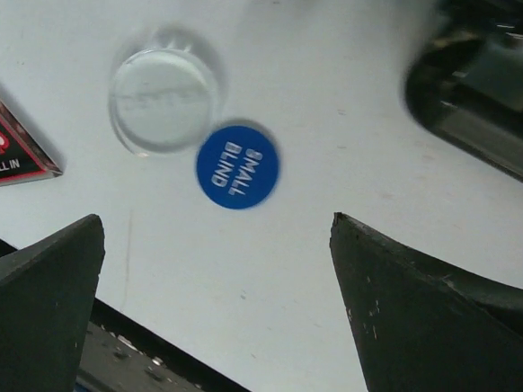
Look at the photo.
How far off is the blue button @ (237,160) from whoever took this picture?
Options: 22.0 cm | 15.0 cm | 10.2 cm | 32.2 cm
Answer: 22.0 cm
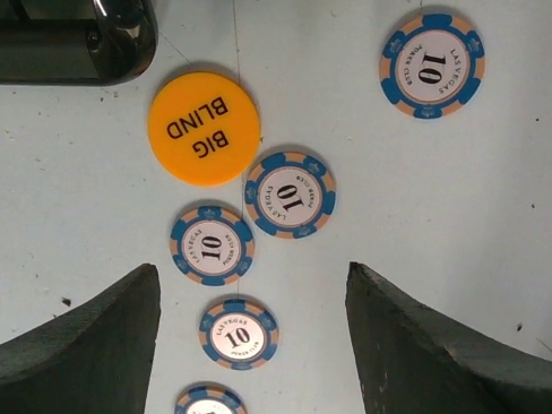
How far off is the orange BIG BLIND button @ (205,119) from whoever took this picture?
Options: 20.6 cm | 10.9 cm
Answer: 20.6 cm
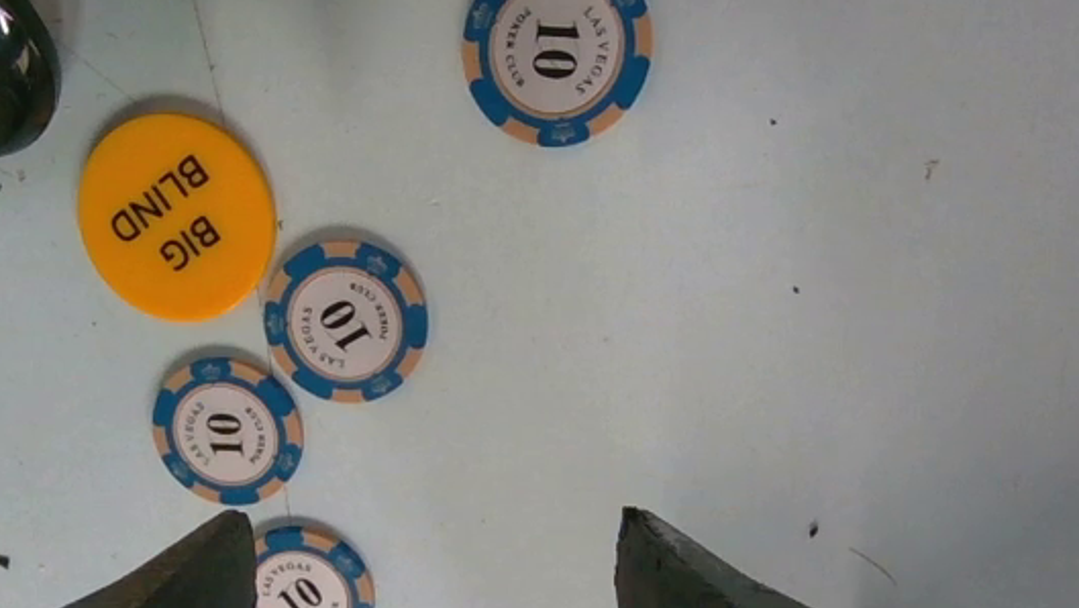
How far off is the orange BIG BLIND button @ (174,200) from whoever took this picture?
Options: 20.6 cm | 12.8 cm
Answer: 20.6 cm
